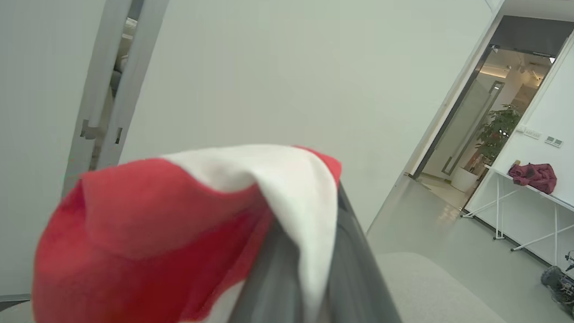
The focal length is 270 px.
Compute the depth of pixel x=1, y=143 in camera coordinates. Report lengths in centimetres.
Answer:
47.0 centimetres
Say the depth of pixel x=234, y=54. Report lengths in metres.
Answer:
0.574 metres
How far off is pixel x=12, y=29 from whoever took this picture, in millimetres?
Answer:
406 millimetres
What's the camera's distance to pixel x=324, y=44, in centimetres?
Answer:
65.8 centimetres
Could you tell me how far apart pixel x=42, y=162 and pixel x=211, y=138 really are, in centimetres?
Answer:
31.0 centimetres
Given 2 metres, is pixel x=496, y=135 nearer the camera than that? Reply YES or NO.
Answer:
NO
